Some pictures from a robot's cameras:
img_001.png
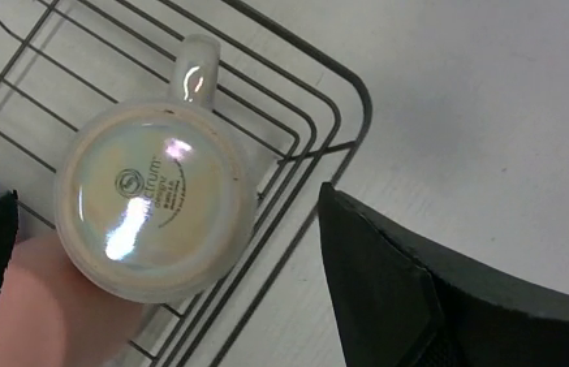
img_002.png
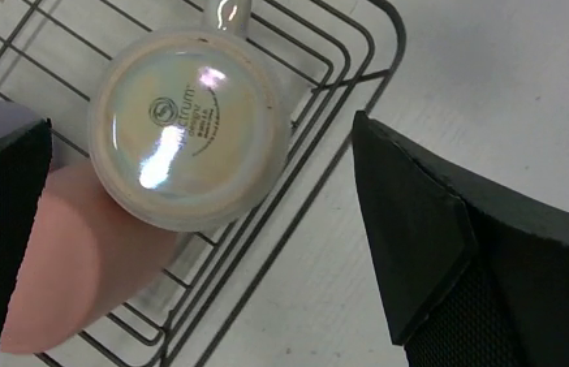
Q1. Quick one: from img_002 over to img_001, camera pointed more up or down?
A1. up

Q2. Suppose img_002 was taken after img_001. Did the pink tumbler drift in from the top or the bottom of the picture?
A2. the bottom

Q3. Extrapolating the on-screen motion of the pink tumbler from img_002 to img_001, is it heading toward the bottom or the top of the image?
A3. the bottom

